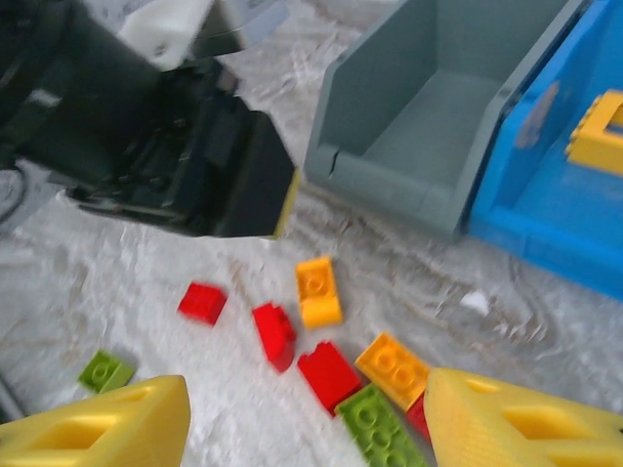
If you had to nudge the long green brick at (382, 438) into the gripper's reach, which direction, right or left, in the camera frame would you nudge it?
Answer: Left
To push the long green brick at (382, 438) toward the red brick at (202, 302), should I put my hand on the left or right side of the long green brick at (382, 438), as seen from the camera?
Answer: Right
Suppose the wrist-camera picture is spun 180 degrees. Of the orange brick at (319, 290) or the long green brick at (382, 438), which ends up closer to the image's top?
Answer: The long green brick
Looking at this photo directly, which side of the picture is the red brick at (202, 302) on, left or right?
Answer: Left
